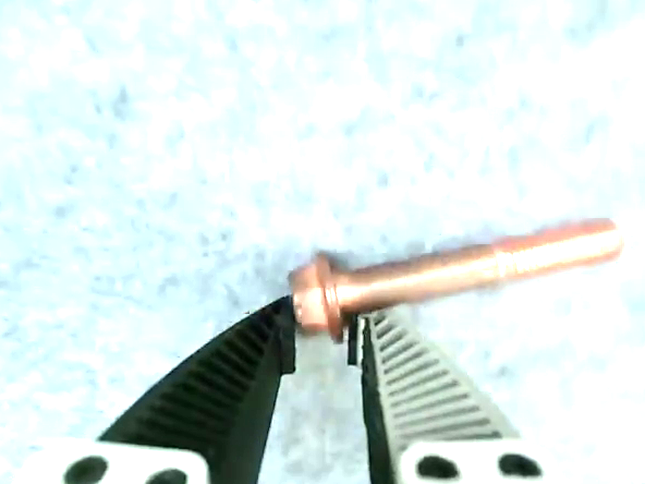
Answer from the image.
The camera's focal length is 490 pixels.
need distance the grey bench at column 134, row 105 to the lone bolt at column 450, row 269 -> It comes to 7.7 cm.
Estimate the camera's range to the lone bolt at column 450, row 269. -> 11.5 cm from the camera.
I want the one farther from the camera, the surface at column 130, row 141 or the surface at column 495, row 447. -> The surface at column 130, row 141, it's more distant.
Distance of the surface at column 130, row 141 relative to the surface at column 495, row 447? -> It comes to 8.7 cm.
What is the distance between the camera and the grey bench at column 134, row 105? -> Close to 9.5 cm.
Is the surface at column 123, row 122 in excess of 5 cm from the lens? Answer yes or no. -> yes
